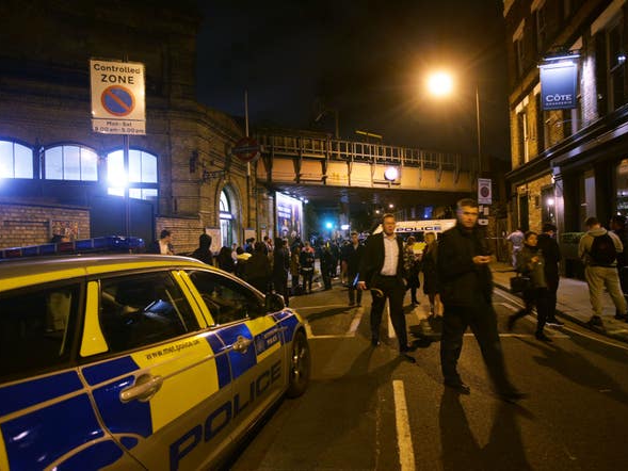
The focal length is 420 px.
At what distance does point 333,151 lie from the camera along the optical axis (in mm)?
23572

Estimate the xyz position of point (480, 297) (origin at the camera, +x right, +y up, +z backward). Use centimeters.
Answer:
(165, -62, -416)

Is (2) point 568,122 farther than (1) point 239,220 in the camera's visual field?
No

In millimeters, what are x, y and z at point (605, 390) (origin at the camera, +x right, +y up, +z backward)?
(2966, -1580, -4278)

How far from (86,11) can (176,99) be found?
13.8 ft

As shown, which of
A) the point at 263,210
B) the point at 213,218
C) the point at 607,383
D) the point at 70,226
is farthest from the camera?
the point at 263,210

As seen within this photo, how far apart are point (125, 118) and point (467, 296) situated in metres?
5.81

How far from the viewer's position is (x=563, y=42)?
14.5 m

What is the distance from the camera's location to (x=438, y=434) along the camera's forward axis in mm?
3427

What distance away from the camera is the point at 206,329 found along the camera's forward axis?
2.85 meters

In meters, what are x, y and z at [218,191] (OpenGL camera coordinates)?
(-3.87, 1.78, -17.04)

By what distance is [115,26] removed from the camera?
50.5ft

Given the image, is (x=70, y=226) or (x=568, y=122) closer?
(x=70, y=226)

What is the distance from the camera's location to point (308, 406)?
4114 mm

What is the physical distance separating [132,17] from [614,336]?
17359 mm

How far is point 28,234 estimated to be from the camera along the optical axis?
8.82 meters

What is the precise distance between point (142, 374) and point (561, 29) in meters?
17.4

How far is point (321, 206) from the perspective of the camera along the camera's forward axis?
182 ft

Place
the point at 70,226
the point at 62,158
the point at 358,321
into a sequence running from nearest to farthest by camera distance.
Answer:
the point at 358,321
the point at 70,226
the point at 62,158

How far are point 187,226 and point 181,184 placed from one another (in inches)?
63.9

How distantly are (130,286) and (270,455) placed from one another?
65.6 inches

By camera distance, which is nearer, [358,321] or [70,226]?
[358,321]

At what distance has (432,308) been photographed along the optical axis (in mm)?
8118
